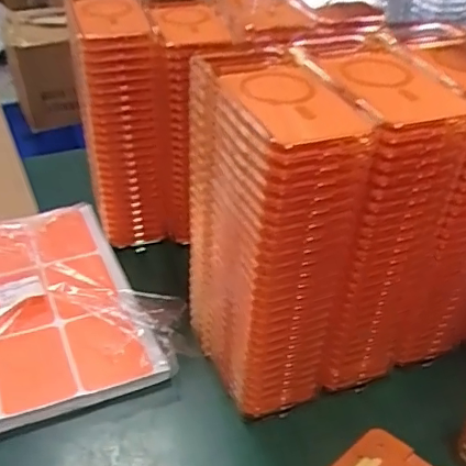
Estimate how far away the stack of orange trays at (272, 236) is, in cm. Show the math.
Edge pixels: (281, 57), (281, 411)
True size ≈ 30.5 cm
Size in the image = 411 − 57 = 354 px
Focal length ≈ 610 px
Distance from the camera = focal length × true size / size in the image = 610 × 30.5 / 354 = 52.6 cm
